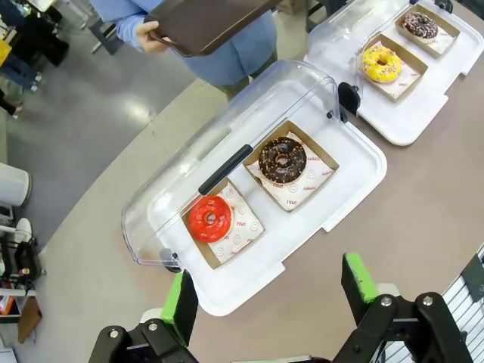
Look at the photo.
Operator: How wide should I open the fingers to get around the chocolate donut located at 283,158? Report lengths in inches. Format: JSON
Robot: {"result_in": 3.6}
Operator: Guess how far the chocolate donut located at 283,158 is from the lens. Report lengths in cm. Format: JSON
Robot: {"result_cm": 52.1}
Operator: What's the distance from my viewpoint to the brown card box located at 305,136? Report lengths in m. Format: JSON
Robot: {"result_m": 0.516}
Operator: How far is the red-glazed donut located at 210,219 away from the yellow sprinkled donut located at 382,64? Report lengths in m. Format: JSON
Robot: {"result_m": 0.494}
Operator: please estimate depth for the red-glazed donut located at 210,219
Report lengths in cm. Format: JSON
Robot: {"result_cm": 53.4}
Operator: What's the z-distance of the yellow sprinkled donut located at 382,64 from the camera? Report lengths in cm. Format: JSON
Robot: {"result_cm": 50.1}
